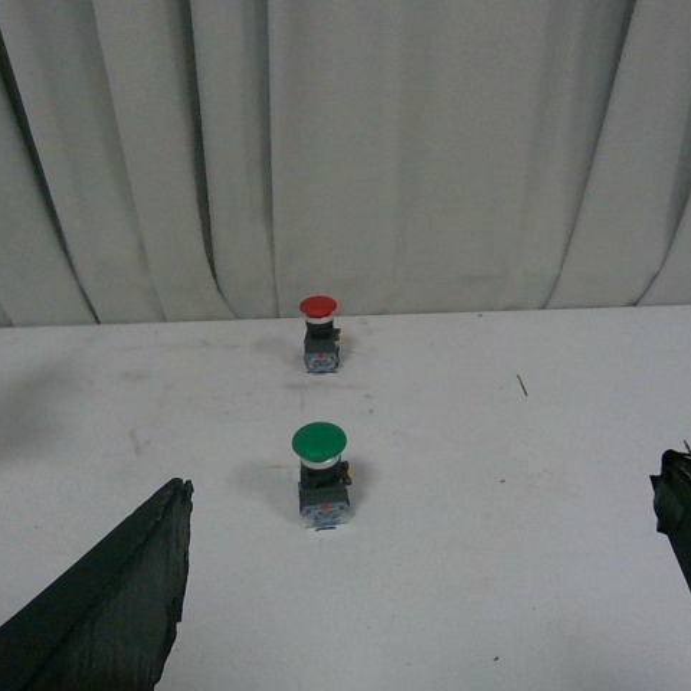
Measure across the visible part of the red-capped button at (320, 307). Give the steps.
True size ≈ 3.8 cm
Edges: (300, 307), (336, 307)
Size in pixels = 336 − 300 = 36 px
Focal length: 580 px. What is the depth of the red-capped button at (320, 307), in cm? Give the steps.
Depth = focal length × true size ÷ size in pixels = 580 × 3.8 ÷ 36 = 61.2 cm
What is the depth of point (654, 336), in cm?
66.5
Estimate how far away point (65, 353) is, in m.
0.673
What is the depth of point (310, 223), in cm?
64.3
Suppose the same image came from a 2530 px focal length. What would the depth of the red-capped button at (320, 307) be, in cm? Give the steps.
Depth = focal length × true size ÷ size in pixels = 2530 × 3.8 ÷ 36 = 267.1 cm
